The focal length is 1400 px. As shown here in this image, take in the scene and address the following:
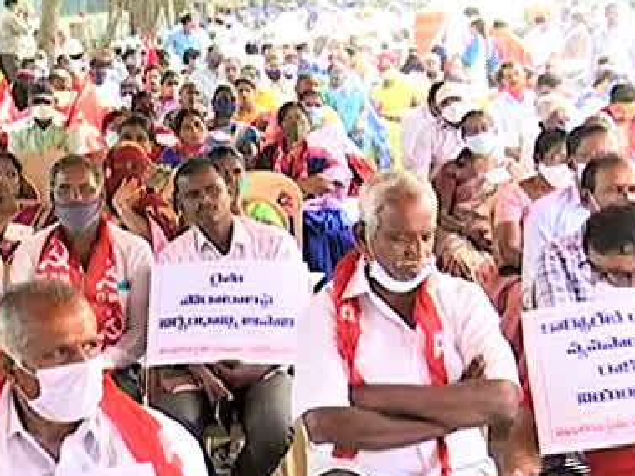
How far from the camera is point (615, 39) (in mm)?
16877

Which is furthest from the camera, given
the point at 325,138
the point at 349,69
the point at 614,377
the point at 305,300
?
the point at 349,69

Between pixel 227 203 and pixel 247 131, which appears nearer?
pixel 227 203

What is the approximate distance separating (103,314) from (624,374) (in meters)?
1.93

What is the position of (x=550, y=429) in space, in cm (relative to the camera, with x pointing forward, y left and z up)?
(308, -51, -42)

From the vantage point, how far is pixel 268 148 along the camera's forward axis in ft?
26.8

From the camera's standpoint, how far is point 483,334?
11.4ft

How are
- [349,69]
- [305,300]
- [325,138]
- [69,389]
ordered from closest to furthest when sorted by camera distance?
[69,389] → [305,300] → [325,138] → [349,69]

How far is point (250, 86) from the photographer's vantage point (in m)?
11.1

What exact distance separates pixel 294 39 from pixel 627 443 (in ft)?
76.1

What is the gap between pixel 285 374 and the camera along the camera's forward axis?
15.3 feet

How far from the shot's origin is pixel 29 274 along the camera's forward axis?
4548mm

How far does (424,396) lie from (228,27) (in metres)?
23.0

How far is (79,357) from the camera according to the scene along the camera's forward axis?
2643mm

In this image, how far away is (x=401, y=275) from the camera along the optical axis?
347 centimetres

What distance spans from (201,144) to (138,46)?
48.5 feet

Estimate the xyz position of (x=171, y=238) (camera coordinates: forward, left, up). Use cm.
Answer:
(510, 53, 0)

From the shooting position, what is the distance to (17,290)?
8.94 ft

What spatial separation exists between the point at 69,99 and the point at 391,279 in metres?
8.10

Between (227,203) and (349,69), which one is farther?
(349,69)

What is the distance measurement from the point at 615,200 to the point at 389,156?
726cm

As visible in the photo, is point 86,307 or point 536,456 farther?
point 536,456

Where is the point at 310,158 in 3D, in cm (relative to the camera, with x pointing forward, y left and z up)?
(786, 4, 45)
